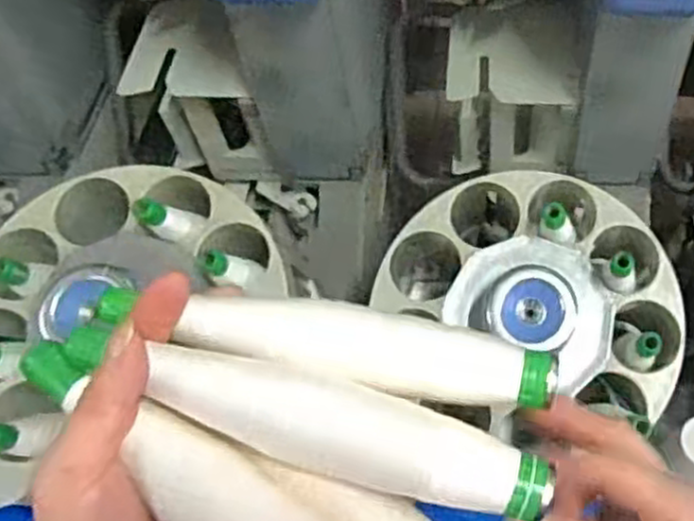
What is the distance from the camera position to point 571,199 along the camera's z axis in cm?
59.3

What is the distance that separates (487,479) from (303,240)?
20.90 inches

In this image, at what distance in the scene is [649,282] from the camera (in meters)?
0.560

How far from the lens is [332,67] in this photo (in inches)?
27.02

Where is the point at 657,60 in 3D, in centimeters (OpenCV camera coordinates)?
(26.6, -17.3, 59.2)

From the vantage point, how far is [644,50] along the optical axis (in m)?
0.581

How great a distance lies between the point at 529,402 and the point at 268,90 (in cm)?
47.8

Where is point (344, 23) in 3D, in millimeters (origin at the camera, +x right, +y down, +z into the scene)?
(2, -210, 666)

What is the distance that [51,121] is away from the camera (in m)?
0.842

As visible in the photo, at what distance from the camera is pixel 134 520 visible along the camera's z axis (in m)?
0.319

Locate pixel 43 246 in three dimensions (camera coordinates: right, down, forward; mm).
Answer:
(-224, -15, 666)

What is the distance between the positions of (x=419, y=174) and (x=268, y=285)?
30.6 cm

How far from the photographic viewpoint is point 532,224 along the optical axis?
596 millimetres

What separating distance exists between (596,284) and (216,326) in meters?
0.323

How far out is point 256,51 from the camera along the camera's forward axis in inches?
26.67

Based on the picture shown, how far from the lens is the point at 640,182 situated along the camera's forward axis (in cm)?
73.5
